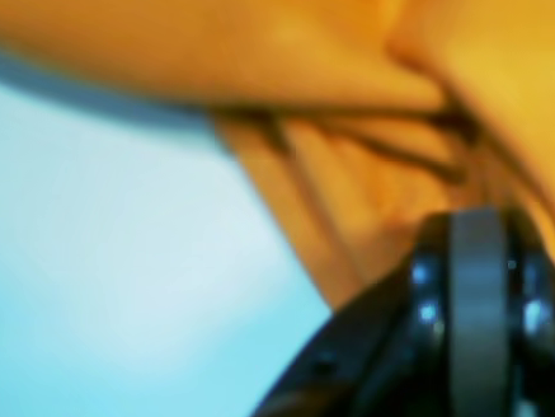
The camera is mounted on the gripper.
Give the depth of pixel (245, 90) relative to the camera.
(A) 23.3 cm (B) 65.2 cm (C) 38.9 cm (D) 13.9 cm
D
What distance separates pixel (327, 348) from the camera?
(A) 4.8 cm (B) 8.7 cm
B
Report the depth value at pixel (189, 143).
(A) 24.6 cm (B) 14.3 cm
B
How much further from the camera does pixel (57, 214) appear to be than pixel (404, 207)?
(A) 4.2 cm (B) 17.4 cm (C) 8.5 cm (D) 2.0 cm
D
